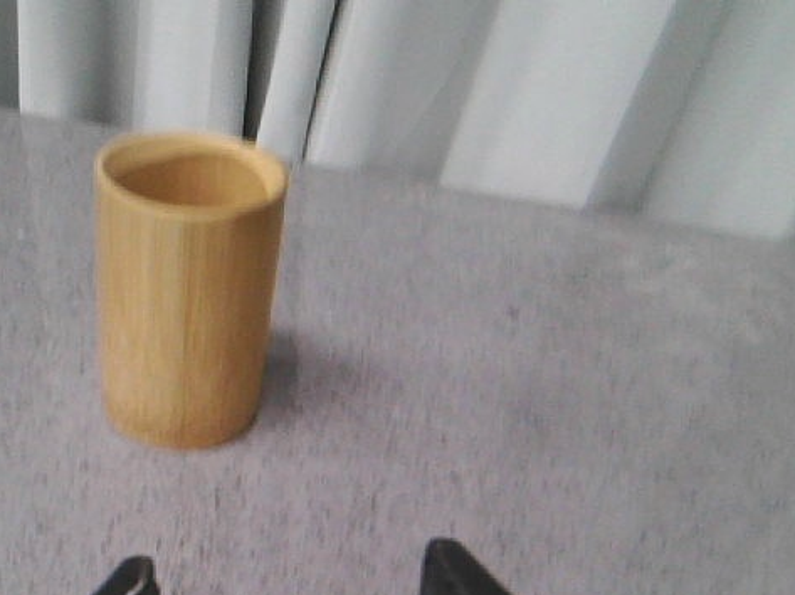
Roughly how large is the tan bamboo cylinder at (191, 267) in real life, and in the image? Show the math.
True span ≈ 14.5 cm
Endpoints: (191, 133), (191, 447)
Span in the image = 447 - 133 = 314 px
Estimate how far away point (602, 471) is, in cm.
42.1
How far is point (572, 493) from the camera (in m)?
0.406
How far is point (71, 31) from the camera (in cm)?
66.0
